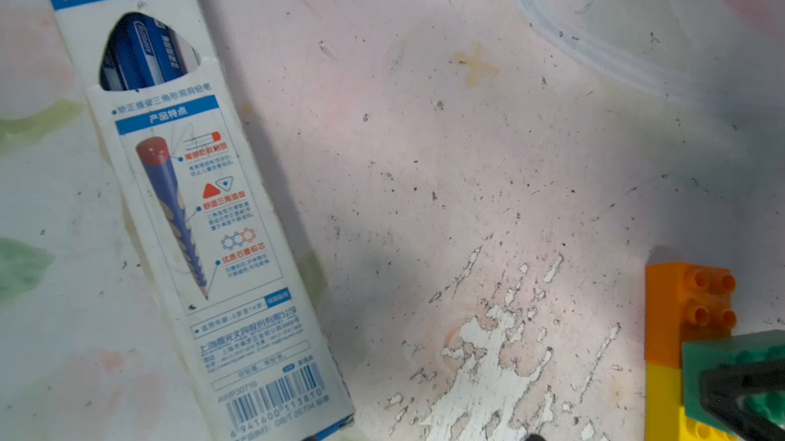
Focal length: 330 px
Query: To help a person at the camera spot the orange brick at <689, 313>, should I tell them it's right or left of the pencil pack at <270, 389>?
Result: right
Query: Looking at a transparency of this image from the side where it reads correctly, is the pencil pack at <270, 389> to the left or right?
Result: left
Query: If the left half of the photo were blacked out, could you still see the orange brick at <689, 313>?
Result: yes
